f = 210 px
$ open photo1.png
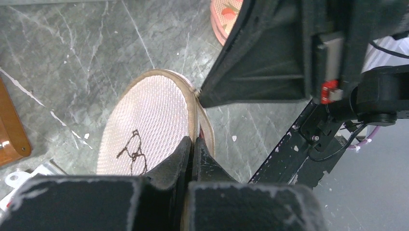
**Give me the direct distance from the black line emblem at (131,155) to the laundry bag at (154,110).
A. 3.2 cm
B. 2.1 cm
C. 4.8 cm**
C

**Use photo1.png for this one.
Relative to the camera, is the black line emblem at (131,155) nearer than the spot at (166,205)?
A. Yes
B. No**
B

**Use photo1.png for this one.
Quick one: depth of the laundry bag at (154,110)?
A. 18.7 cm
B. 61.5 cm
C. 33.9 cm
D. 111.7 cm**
A

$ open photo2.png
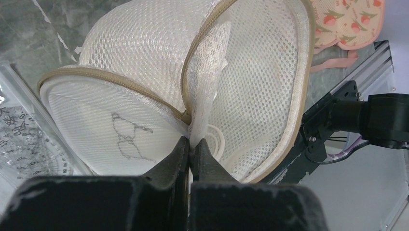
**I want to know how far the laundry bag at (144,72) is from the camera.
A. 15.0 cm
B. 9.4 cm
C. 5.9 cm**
A

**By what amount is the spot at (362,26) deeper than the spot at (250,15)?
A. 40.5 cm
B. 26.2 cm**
B

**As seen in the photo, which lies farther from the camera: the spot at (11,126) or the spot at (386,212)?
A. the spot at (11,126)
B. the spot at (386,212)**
B

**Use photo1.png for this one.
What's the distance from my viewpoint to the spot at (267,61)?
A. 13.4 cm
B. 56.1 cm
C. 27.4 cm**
A

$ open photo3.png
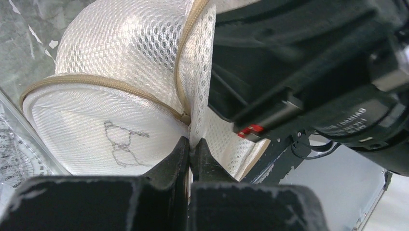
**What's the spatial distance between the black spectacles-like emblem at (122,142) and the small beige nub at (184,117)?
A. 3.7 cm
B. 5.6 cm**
B

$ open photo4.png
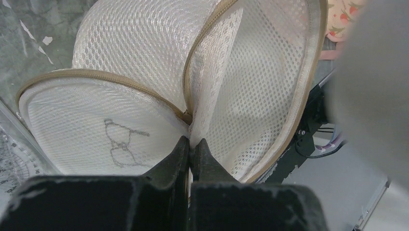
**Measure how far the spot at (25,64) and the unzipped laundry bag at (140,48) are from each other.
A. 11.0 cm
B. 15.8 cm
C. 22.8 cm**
A

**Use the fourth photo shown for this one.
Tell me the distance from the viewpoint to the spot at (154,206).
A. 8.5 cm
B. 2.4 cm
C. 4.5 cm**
C

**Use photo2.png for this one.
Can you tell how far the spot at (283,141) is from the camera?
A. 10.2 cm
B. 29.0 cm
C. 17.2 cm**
C

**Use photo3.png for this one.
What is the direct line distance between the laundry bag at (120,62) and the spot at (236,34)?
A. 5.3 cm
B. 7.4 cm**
B

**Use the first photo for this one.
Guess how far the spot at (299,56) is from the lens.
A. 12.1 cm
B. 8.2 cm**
A

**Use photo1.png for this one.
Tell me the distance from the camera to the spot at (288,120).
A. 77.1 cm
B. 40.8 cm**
B

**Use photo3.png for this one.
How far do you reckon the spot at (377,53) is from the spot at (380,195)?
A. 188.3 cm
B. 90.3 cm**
B

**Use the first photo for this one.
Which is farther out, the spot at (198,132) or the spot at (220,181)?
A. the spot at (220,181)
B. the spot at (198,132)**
B

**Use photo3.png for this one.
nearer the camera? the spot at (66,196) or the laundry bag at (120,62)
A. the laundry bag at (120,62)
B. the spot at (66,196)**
B

